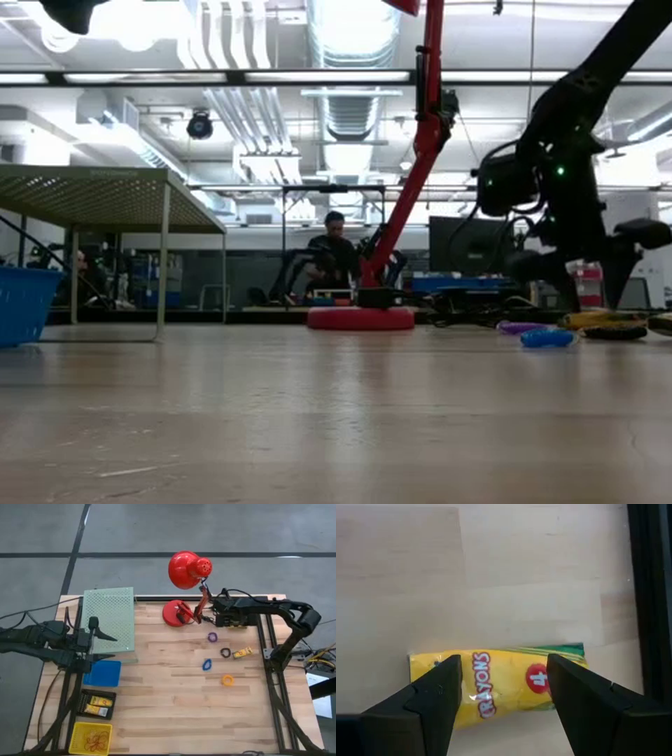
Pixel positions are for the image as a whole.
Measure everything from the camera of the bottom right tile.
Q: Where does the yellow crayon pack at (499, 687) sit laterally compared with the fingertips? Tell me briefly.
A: 5 mm left, roughly.
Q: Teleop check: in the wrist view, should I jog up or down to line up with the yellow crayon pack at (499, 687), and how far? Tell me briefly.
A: Approximately 11 mm down.
